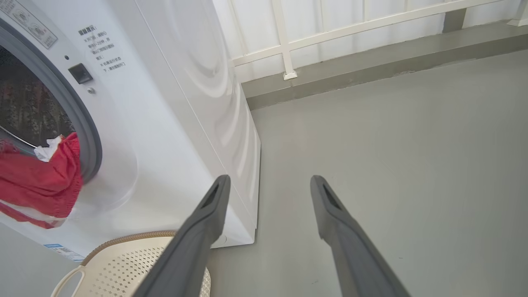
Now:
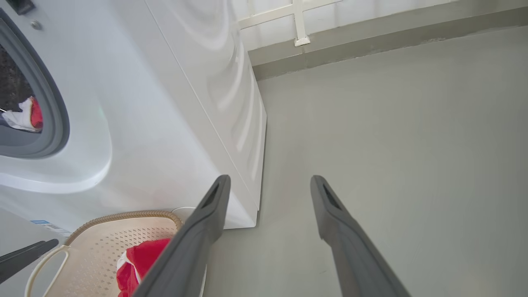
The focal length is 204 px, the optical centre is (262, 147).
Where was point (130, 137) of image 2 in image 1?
[153, 169]
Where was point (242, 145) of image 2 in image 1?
[240, 171]
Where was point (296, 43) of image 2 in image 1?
[285, 77]
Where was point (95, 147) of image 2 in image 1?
[120, 177]
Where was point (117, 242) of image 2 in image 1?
[127, 263]
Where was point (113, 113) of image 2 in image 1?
[142, 151]
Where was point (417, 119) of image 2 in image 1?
[390, 143]
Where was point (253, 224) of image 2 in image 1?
[252, 241]
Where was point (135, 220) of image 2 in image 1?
[147, 241]
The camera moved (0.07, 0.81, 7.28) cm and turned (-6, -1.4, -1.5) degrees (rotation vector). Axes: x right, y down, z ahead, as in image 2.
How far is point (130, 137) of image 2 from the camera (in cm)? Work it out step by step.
Match in image 1: (153, 169)
Lens distortion: small
Without the rotation = (153, 169) rotated by (6, 1.4, 1.5) degrees = (160, 145)
Parallax in x = 160 - 130 = 30 px
Pixels from centre = 160 - 262 = -102 px
Depth = (focal length * move right - pixels from centre * move ahead) / parallax = (204 * 0.07 - (-102) * 7.28) / 30 = (14.28 - (-742.56)) / 30 = 756.84 / 30 = 25.2 cm
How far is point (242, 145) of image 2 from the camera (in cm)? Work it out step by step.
Match in image 1: (240, 171)
Lens distortion: small
Without the rotation = (240, 171) rotated by (6, 1.4, 1.5) degrees = (245, 149)
Parallax in y = 149 - 145 = 4 px, too small to triangulate
Depth by eye ≈ 39.5 cm
